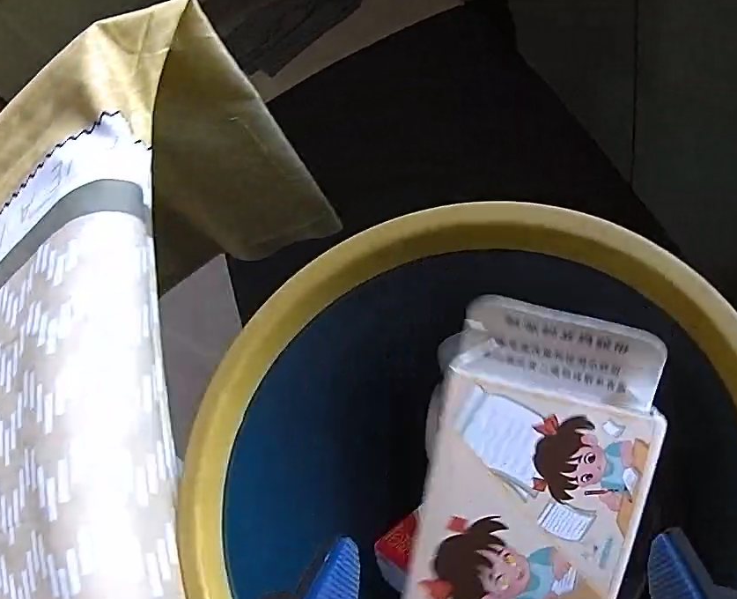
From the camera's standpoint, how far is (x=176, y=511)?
0.20 metres

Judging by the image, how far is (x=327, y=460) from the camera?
0.846 feet

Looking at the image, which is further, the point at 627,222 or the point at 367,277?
the point at 627,222

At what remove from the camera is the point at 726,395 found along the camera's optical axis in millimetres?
151

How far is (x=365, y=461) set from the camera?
0.28 meters

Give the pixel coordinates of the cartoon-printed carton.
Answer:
(529, 526)

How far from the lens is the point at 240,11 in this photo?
1.62m

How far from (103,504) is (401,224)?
15.7cm

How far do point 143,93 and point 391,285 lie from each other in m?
0.22

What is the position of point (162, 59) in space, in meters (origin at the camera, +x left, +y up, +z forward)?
(0.143, 0.162, 0.319)

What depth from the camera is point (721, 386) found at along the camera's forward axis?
152 mm

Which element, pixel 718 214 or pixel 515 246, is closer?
pixel 515 246

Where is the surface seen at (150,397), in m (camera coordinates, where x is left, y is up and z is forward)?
(0.096, -0.037, 0.220)

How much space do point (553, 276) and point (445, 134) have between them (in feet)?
2.98

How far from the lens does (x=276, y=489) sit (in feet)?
0.76

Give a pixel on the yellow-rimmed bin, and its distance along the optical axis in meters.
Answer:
(494, 222), 0.197 meters

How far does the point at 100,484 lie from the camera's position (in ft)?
0.60

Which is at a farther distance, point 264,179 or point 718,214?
point 718,214

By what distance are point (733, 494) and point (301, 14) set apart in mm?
1739
